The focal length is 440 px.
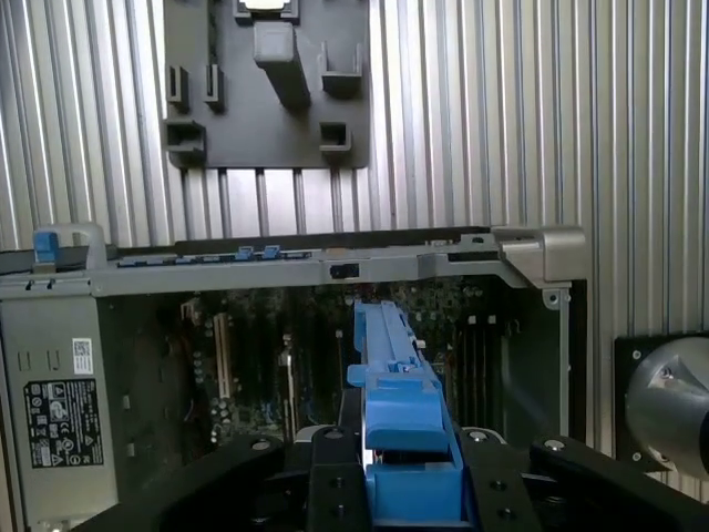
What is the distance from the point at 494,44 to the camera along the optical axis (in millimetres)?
457

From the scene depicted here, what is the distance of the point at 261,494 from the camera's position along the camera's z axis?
10.3 centimetres

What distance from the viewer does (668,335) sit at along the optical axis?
1.603 feet

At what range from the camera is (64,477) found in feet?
1.030

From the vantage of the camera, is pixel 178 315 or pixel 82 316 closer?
pixel 82 316

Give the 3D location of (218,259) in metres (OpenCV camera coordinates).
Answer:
(-0.104, -0.009, 0.336)

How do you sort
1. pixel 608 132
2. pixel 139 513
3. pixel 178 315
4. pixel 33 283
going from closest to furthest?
pixel 139 513, pixel 33 283, pixel 178 315, pixel 608 132

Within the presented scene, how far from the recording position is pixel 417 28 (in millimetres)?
454

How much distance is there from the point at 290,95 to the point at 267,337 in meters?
0.240

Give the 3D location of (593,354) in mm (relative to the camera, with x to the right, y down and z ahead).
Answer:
(271, 93, 494)

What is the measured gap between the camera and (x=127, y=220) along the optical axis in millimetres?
455

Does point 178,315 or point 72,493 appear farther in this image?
point 178,315

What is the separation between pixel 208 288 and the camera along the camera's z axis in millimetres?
298

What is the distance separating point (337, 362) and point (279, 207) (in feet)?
0.568

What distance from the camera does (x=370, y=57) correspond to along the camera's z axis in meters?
0.453

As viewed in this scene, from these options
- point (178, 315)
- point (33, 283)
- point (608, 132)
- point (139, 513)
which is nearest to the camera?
point (139, 513)

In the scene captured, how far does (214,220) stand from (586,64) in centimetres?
42.6

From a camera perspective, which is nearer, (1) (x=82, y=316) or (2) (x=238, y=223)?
(1) (x=82, y=316)

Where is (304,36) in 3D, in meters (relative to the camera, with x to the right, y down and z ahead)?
(-0.051, -0.239, 0.440)

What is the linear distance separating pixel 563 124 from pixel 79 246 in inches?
18.51

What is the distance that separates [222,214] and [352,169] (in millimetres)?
144

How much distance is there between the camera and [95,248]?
12.82 inches

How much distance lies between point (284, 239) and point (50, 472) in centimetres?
26.8
